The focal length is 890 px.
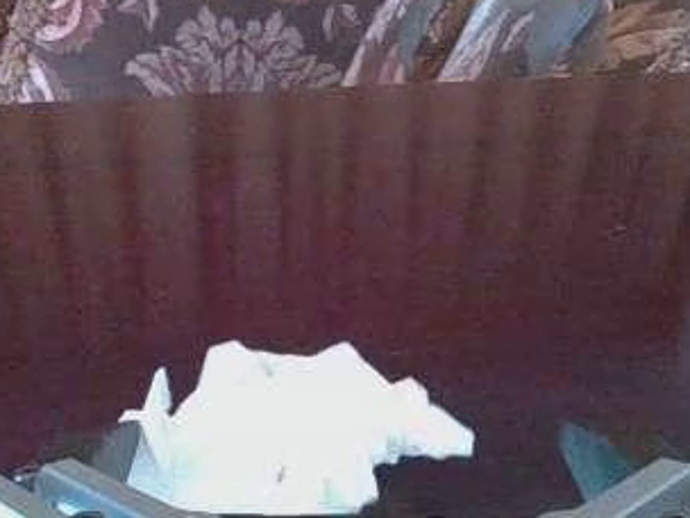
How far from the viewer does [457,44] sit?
3.268 ft

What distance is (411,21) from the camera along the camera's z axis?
3.339 ft

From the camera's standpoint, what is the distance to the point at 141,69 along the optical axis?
1.265m

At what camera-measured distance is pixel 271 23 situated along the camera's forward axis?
129.0cm

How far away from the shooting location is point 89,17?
124.4cm

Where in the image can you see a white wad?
[284, 419]

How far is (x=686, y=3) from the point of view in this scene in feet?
2.950
